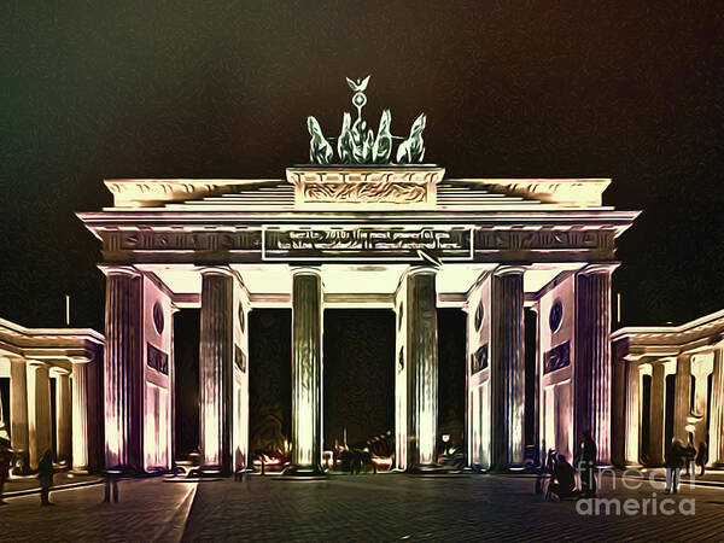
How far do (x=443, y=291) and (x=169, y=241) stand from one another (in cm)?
1573

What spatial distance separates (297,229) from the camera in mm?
39312

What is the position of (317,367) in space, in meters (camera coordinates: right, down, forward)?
(-1.99, 4.35, 38.97)

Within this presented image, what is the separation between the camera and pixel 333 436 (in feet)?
178

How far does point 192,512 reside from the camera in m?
22.2

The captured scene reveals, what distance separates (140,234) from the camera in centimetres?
3900

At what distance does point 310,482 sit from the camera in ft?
116

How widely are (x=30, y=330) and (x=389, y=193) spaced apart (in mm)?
21590

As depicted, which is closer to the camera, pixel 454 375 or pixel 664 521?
pixel 664 521

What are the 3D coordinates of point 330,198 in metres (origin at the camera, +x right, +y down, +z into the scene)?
(-1.47, -3.36, 39.56)

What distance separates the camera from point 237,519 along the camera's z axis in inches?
794

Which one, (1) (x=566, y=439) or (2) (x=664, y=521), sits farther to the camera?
(1) (x=566, y=439)

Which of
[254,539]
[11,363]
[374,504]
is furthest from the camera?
[11,363]

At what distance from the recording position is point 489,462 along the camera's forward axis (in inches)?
1549

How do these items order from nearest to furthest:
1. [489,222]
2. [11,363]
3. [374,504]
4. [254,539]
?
[254,539]
[374,504]
[489,222]
[11,363]

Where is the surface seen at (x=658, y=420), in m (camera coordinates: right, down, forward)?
(17.09, 8.60, 49.62)

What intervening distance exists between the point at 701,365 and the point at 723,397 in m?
5.31

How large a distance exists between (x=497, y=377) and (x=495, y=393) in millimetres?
766

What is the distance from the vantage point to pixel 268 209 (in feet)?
128

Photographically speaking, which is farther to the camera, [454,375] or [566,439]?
[454,375]

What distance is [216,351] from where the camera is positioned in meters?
38.9

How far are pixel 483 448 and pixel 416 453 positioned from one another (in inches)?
186

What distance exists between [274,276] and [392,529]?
25.6m
